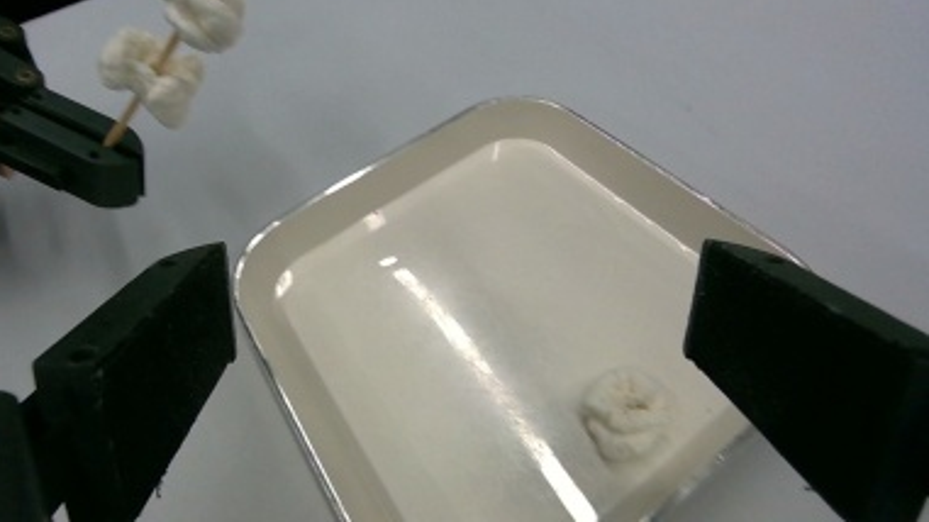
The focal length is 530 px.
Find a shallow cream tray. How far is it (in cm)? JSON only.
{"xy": [479, 276], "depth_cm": 19.3}
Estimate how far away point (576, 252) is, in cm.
19.2
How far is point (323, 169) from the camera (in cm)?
24.7
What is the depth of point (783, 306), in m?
0.074
